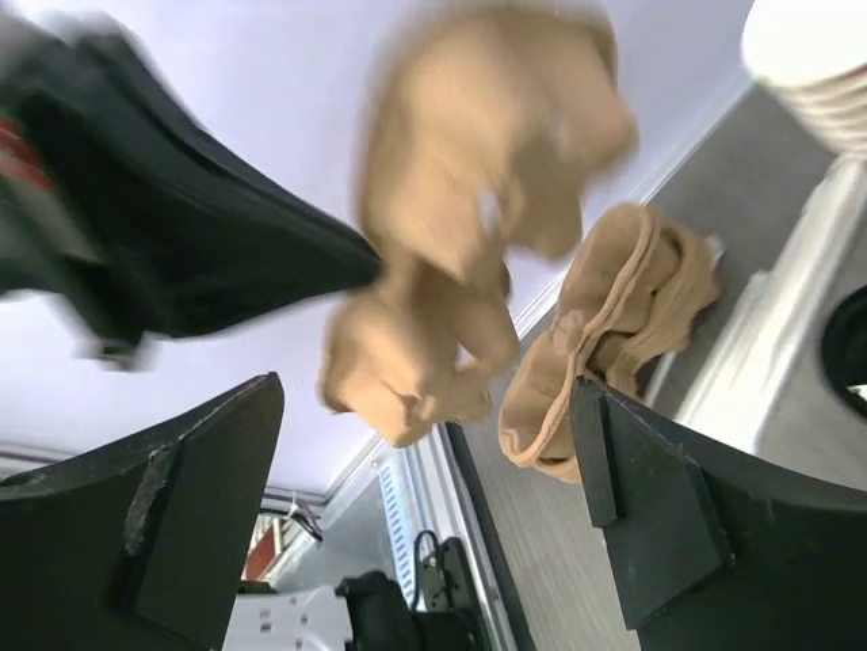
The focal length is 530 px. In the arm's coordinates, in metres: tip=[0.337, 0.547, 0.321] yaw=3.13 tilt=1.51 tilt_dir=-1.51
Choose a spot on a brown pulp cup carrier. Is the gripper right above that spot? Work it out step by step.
Brown pulp cup carrier: at (640, 281)
Spot straight below the gripper: (835, 543)
Offset right in the image ≈ -0.025 m
Offset up in the image ≈ 0.158 m
Image right, in the arm's axes = (cos(yaw), sin(yaw)) = (cos(3.13), sin(3.13)) = (-1.000, 0.012)
Image up, in the arm's axes = (-sin(yaw), cos(yaw)) = (-0.012, -1.000)
Move = offset right · image right + offset up · image up = -0.025 · (-1.000, 0.012) + 0.158 · (-0.012, -1.000) = (0.023, -0.158) m
New position = tip + move = (0.337, 0.547) + (0.023, -0.158) = (0.360, 0.389) m
Distance to move = √(0.023² + (-0.158)²) = 0.160 m
Lined up (within 0.02 m)? 0.160 ≥ 0.02, so no
